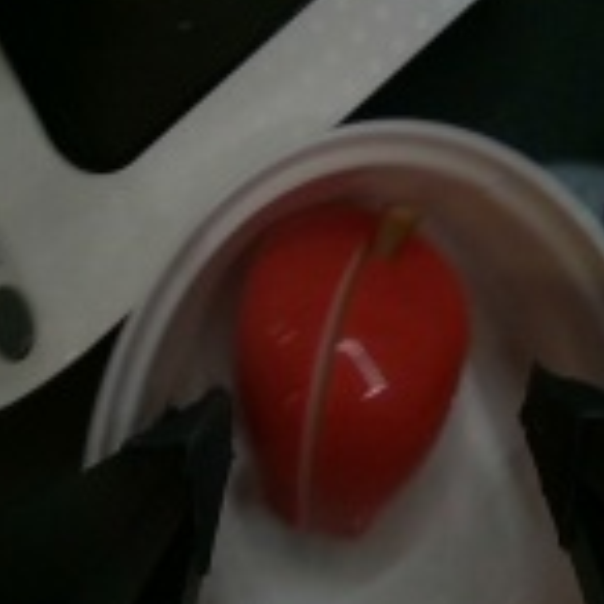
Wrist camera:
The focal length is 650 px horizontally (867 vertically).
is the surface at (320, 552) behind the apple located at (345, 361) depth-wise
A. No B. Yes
B.
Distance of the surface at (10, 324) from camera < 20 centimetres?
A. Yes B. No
A.
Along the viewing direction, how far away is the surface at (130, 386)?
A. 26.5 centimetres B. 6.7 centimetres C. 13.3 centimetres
C.
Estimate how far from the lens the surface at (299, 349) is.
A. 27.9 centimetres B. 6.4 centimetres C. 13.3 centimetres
C.
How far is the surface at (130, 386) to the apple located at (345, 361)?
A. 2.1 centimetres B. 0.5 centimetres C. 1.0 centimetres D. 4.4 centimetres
D.
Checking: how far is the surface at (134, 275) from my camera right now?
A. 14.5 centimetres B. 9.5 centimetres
A.
